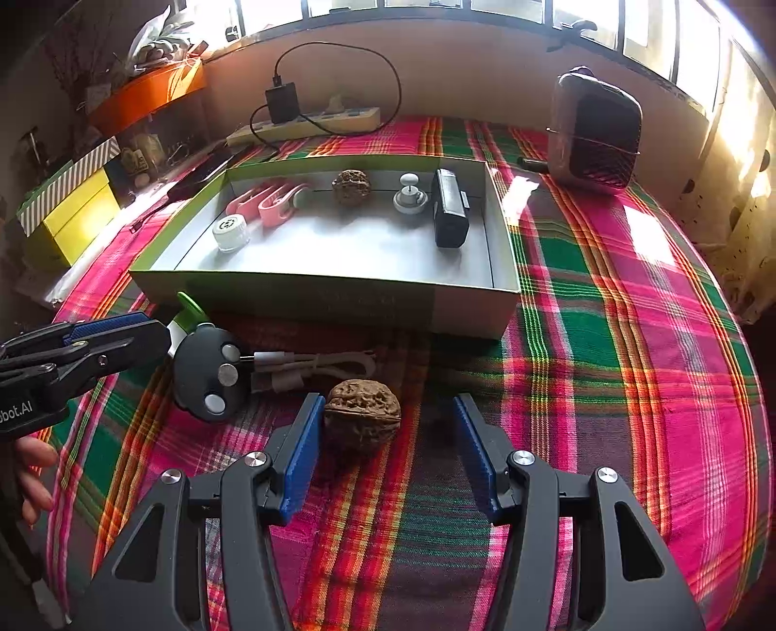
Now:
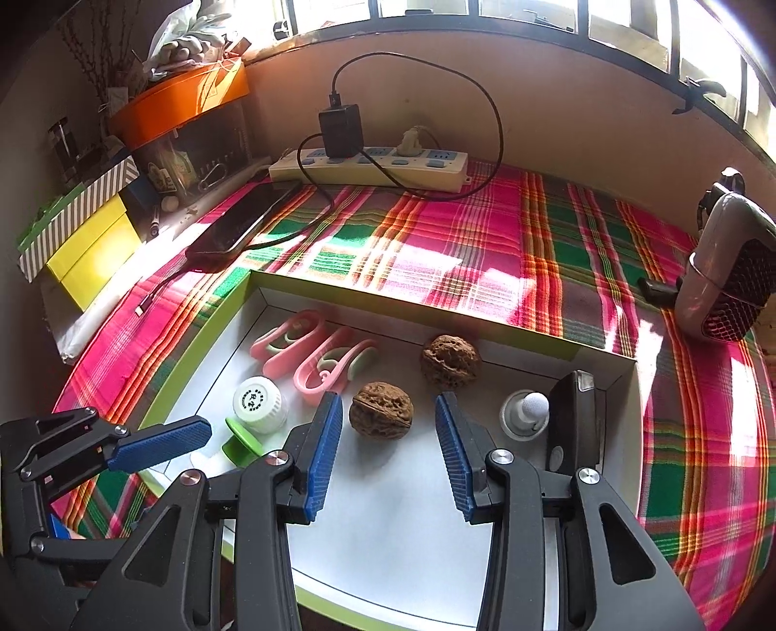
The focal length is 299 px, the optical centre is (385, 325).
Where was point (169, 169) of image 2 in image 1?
[143, 149]
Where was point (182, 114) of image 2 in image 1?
[156, 101]
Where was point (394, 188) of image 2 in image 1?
[323, 135]
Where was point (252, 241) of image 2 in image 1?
hidden
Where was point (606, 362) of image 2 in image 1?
[464, 168]
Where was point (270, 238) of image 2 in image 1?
hidden
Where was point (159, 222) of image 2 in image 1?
[134, 193]
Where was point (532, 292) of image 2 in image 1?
hidden
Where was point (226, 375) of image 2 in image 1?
[207, 233]
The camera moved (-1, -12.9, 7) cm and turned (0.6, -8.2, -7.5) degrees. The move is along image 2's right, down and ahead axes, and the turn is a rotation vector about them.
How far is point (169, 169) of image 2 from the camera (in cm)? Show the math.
Match in image 1: (143, 149)
Lens distortion: too large to triangulate
Depth by eye ≈ 32.9 cm
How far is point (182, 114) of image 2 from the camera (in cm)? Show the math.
Match in image 1: (156, 101)
Lens distortion: too large to triangulate
Depth by eye ≈ 26.1 cm
